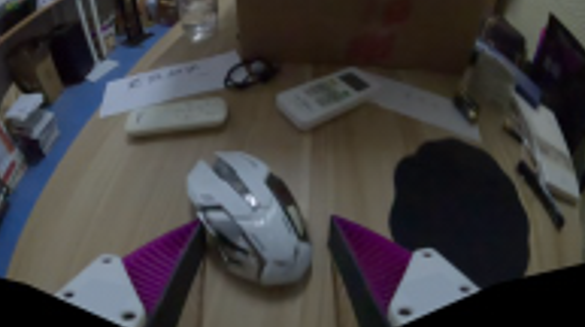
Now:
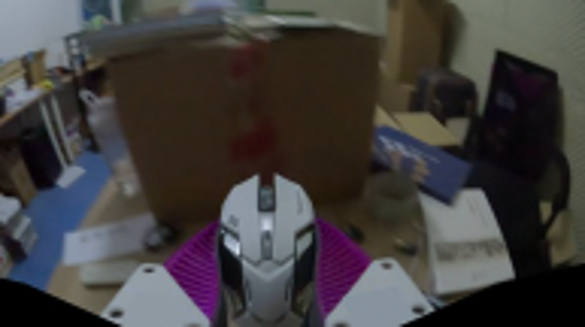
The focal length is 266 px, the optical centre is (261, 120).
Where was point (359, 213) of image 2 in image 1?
[466, 89]
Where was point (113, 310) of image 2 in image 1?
on the gripper
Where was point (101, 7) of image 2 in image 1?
out of view
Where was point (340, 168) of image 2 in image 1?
[457, 31]
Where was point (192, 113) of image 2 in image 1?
out of view
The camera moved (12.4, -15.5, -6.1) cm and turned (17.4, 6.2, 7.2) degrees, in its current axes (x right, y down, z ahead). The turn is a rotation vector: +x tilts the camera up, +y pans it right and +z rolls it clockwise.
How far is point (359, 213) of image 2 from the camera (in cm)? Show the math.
In image 1: (466, 89)
Lens distortion: too large to triangulate
Estimated depth ≈ 44.8 cm
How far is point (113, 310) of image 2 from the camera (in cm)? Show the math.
In image 1: it moves with the camera, so can't triangulate
Estimated depth ≈ 6.2 cm
